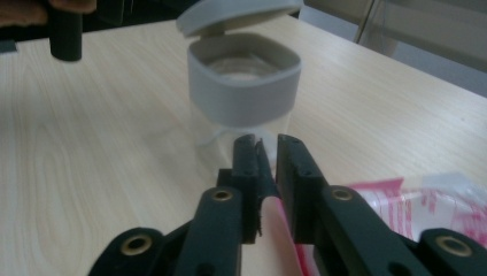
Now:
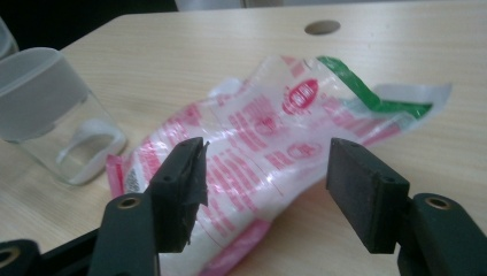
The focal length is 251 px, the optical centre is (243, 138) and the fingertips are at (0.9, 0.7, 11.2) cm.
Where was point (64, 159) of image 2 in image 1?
[213, 140]
